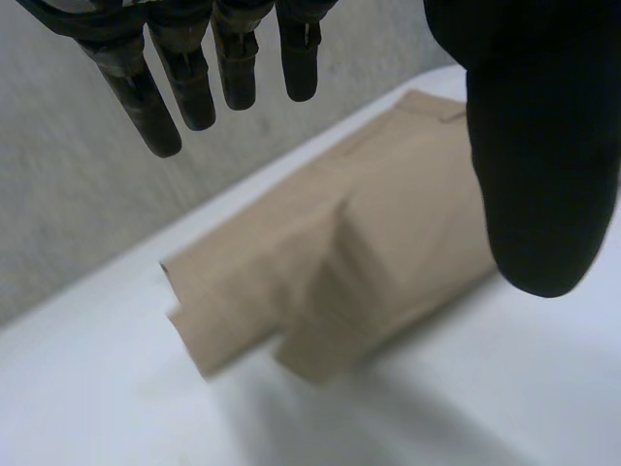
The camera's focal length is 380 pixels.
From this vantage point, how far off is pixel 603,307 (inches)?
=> 9.6 inches
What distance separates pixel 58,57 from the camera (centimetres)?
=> 56.5 centimetres
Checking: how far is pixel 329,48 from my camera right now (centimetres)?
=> 79.1 centimetres
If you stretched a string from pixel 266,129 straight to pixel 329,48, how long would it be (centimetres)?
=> 22.5 centimetres
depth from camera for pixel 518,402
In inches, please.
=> 8.2 inches
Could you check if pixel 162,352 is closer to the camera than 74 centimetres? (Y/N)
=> Y
